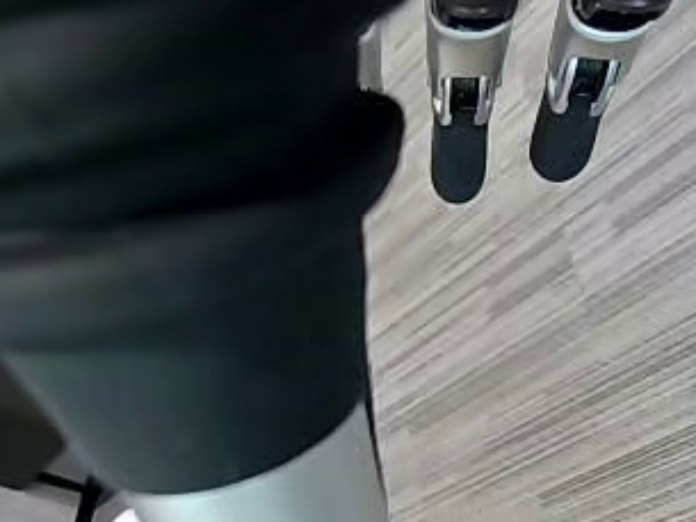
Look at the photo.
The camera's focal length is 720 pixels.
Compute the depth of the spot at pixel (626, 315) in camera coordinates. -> 0.926 m.
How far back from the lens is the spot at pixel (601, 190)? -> 1.071 m.
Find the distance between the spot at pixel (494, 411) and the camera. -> 1.038 m.
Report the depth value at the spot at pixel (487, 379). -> 1.082 m.
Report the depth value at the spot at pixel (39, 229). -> 0.052 m.
